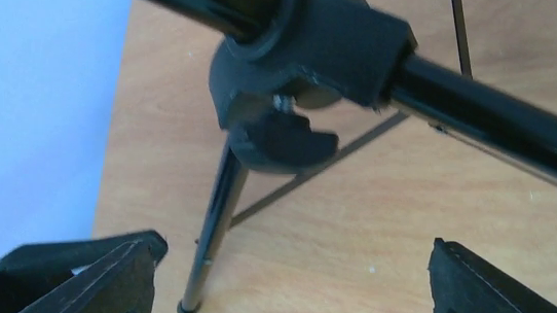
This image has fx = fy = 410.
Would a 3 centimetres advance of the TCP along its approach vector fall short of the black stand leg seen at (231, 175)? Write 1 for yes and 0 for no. 1
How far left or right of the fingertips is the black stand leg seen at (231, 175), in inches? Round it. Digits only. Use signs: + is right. -1
